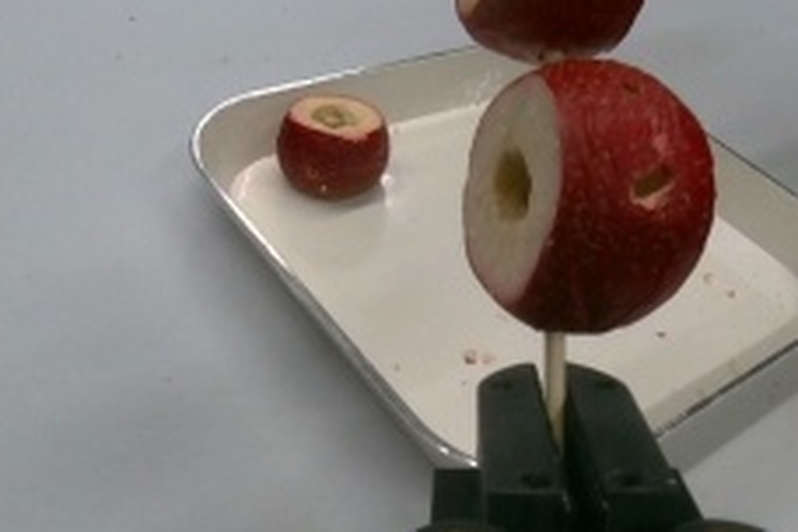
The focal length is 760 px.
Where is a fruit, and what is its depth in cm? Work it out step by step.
Position in the image: (593, 187)
Endpoints: (589, 61), (589, 330)
Span in the image = 330 - 61 = 269 px
Actual span ≈ 2.7 cm
Depth = focal length × actual span / span in the image = 760 × 2.7 / 269 = 7.6 cm
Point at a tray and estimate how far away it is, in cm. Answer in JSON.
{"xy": [365, 253], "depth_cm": 20.3}
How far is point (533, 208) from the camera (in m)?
0.08
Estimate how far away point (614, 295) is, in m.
0.08
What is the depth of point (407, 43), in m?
0.29
